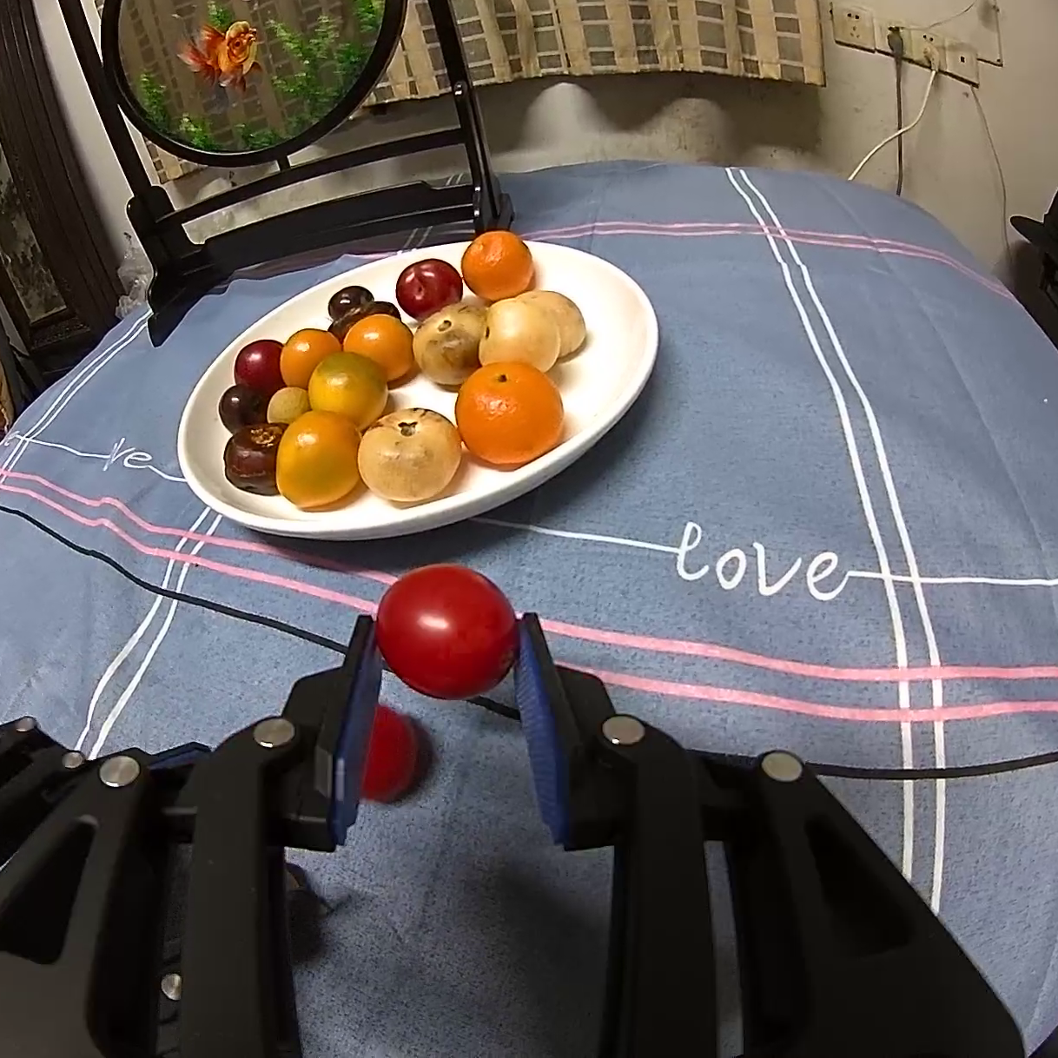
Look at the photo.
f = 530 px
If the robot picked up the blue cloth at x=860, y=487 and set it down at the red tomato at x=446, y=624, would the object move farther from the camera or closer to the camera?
Closer

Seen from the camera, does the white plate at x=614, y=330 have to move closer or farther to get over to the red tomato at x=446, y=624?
Closer

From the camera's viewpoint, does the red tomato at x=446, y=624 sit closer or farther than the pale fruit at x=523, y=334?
Closer

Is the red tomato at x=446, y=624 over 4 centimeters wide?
No

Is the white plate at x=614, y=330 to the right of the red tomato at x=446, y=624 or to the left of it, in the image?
Right

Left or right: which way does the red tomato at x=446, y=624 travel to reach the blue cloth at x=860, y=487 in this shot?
Right

